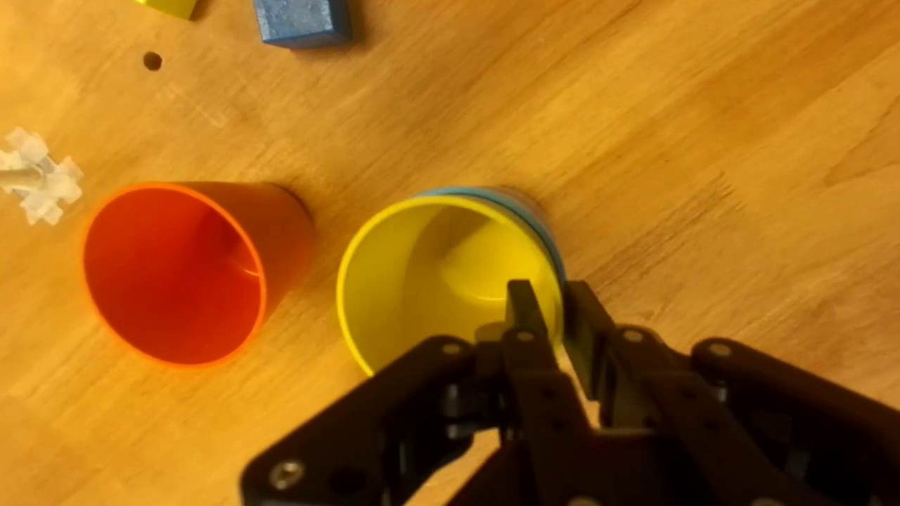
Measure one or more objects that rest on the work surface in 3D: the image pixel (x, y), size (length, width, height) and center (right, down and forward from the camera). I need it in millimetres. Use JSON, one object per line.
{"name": "orange cup", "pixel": [185, 274], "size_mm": [76, 74, 84], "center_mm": [-106, -1, 245]}

